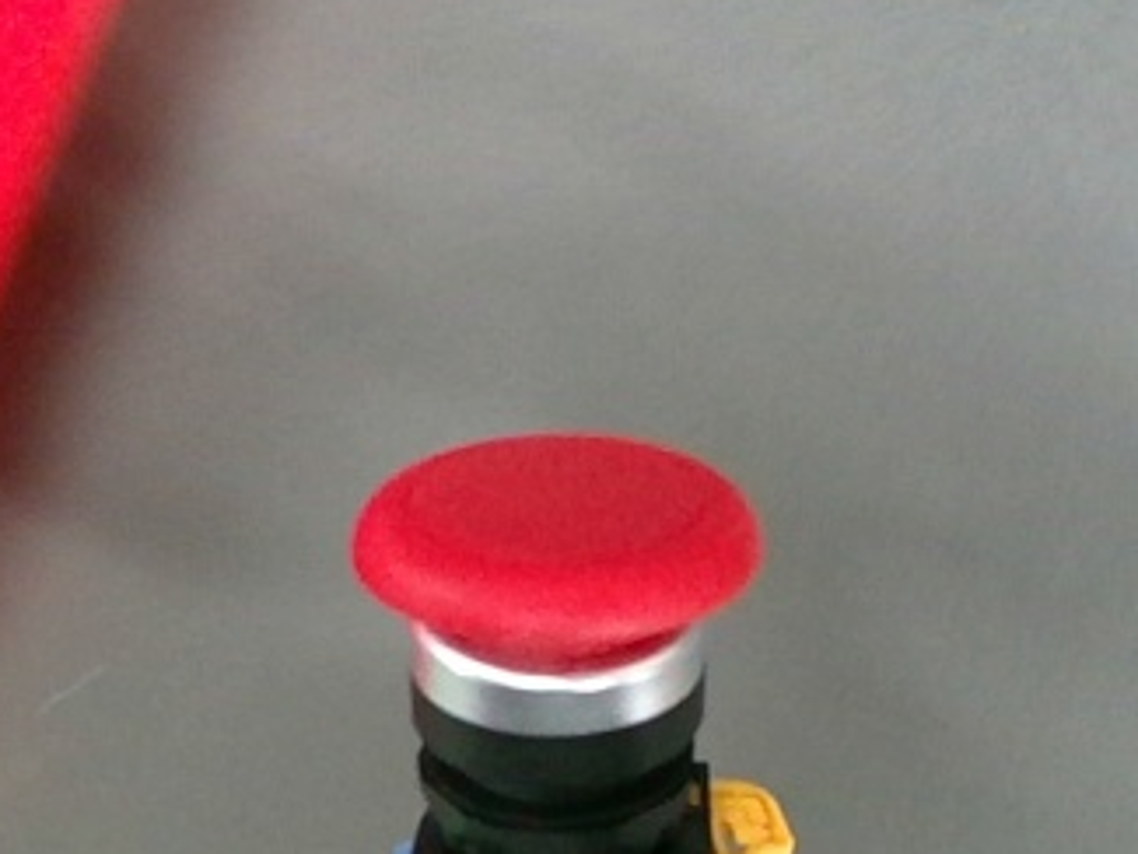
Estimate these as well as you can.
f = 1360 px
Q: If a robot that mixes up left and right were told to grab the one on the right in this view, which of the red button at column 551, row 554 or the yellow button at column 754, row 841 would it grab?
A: the red button
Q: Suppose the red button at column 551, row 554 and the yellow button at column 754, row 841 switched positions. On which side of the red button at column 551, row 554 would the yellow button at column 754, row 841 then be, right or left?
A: left
